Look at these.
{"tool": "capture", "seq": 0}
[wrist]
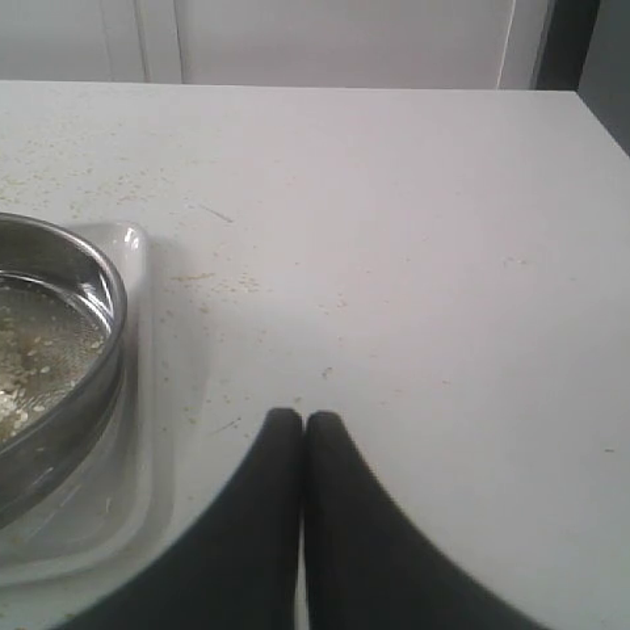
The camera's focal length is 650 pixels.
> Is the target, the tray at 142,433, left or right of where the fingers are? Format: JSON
{"answer": "left"}
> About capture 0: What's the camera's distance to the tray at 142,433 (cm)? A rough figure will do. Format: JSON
{"answer_cm": 32}
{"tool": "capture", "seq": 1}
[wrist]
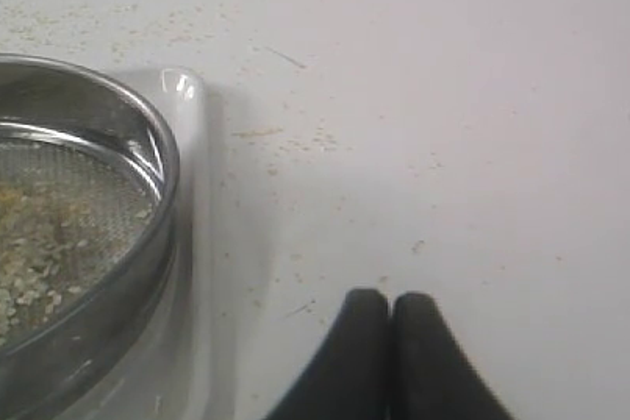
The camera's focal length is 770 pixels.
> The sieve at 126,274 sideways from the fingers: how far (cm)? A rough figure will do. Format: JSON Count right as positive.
{"right_cm": -9}
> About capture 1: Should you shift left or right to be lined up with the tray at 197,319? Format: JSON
{"answer": "left"}
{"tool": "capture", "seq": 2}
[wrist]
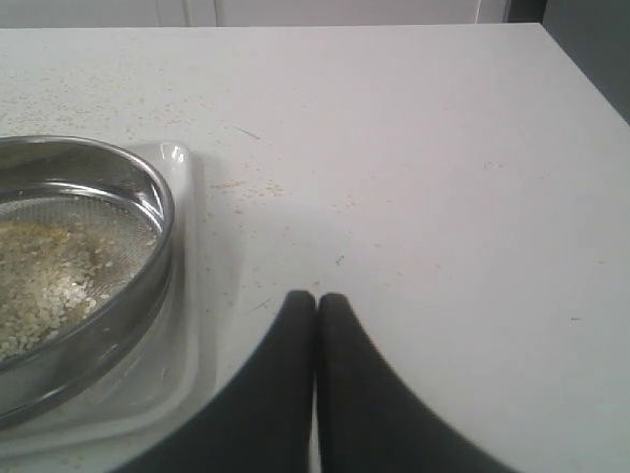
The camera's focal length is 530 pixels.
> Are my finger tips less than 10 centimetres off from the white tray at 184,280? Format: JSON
{"answer": false}
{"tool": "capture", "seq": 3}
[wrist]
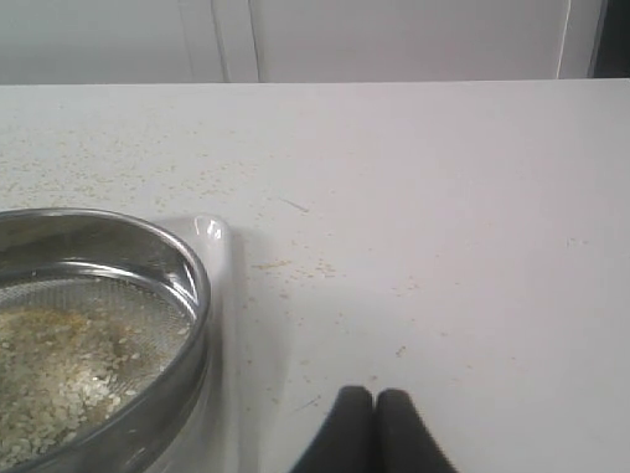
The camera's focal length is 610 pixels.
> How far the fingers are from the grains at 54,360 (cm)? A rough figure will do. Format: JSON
{"answer_cm": 28}
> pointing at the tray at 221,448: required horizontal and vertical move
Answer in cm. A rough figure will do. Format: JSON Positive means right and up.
{"right_cm": -7, "up_cm": -12}
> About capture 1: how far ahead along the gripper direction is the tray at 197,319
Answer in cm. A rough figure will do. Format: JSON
{"answer_cm": 18}
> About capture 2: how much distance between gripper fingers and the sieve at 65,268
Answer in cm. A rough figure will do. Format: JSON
{"answer_cm": 28}
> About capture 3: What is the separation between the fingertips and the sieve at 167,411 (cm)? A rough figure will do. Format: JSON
{"answer_cm": 20}
